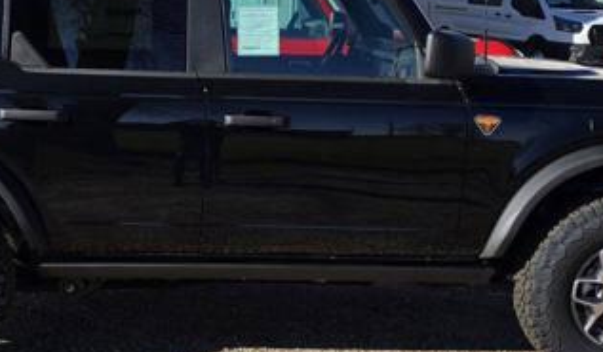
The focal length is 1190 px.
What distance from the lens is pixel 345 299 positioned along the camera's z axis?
6303mm

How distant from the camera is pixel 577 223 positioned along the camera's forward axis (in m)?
4.96

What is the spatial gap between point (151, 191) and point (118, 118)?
320 mm

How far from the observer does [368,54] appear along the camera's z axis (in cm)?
496

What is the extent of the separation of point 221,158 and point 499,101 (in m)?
1.16

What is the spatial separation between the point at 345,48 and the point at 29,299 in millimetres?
2277

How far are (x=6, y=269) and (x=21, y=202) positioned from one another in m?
0.28

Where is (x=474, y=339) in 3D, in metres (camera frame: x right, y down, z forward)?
(0.82, 0.78, 5.70)

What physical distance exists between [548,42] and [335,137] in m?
17.2

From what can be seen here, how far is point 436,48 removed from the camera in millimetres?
4723

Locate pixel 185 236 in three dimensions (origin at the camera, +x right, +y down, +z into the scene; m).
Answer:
(-0.47, 0.25, 4.85)

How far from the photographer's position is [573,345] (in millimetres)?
4974

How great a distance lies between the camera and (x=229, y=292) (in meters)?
6.34

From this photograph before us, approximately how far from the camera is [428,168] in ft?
16.0

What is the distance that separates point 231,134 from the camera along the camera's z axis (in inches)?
187

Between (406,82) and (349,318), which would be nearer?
(406,82)

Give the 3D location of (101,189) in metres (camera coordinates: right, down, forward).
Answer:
(-0.80, 0.05, 4.76)

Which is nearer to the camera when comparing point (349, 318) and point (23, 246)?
point (23, 246)

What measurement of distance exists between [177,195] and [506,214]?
135 cm

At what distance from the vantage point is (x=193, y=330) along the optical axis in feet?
18.6
